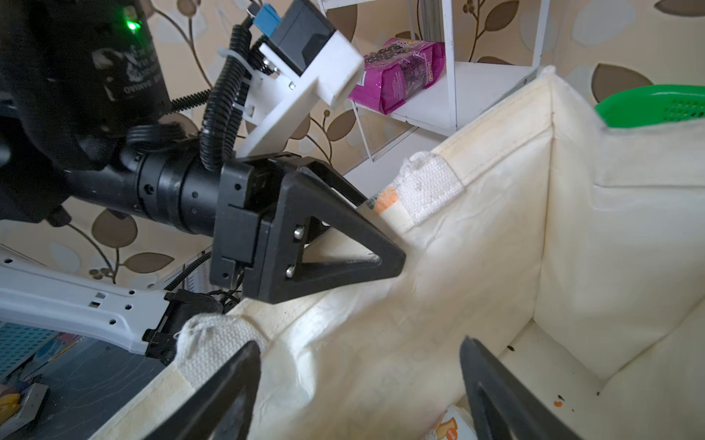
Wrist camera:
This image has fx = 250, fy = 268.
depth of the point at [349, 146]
Around 71.9 centimetres.
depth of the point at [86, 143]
Around 12.3 centimetres.
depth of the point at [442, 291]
Around 19.4 centimetres.
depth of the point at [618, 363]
Around 24.5 centimetres.
